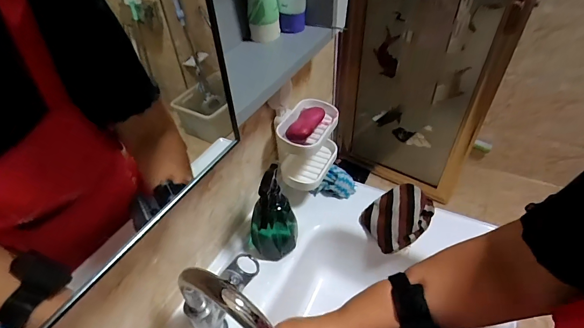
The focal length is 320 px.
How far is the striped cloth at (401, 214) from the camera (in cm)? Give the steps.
Edges: (372, 238), (426, 195)
Physical size ~ 13.7 cm
Apparent size = sqrt((426 - 372)**2 + (238 - 195)**2) = 69 px
Distance = focal length * physical size / apparent size = 320 * 13.7 / 69 = 63.5 cm
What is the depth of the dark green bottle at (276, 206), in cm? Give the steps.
Edges: (274, 163), (273, 261)
Physical size ~ 17.0 cm
Apparent size = sqrt((274 - 273)**2 + (261 - 163)**2) = 98 px
Distance = focal length * physical size / apparent size = 320 * 17.0 / 98 = 55.5 cm
